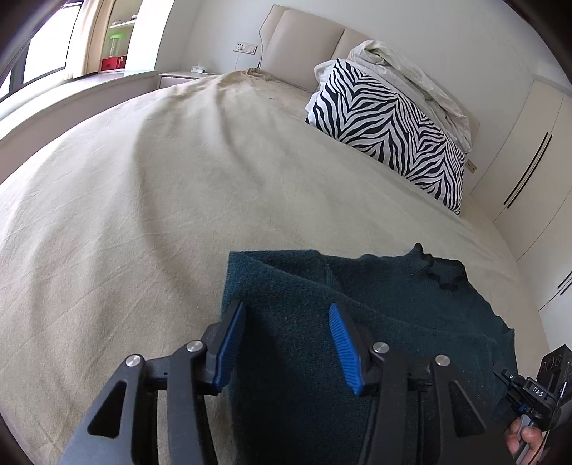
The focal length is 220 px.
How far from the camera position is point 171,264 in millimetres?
125

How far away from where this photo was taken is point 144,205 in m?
0.14

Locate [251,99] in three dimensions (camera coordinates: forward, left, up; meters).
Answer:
(0.485, 0.094, 0.397)

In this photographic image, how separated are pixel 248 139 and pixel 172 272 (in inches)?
9.75

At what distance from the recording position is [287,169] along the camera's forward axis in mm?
271

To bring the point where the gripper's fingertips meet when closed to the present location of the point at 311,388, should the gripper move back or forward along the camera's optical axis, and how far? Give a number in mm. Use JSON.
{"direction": "back", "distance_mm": 29}

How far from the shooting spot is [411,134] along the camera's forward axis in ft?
1.65

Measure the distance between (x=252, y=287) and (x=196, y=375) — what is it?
67 millimetres

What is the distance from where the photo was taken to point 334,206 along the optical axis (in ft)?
0.82

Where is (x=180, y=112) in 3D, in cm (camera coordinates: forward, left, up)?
(29.8, 18.6, 23.8)

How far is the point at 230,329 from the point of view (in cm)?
8.8

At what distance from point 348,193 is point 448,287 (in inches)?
7.33

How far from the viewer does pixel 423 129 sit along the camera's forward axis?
507 mm

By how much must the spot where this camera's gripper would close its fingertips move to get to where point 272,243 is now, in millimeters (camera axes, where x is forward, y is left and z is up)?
(44, 10, 38)

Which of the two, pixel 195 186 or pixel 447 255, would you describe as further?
pixel 447 255

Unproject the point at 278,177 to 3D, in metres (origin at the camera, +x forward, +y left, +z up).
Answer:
(0.249, 0.009, 0.082)

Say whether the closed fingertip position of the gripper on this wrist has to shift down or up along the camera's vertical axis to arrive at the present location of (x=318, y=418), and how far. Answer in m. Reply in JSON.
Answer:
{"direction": "down", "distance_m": 0.058}

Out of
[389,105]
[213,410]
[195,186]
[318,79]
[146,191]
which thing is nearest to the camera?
[213,410]

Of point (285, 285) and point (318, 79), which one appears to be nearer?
point (285, 285)

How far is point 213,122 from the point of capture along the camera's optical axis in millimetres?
299

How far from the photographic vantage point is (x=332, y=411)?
95 millimetres

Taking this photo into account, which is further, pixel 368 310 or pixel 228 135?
pixel 228 135

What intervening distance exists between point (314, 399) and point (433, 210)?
0.51 metres

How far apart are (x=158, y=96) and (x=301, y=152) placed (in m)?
0.36

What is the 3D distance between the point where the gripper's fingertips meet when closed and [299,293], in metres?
0.01

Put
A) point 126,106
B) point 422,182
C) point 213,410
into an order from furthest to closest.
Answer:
point 422,182
point 126,106
point 213,410

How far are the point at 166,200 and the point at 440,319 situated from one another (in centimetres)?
28.5
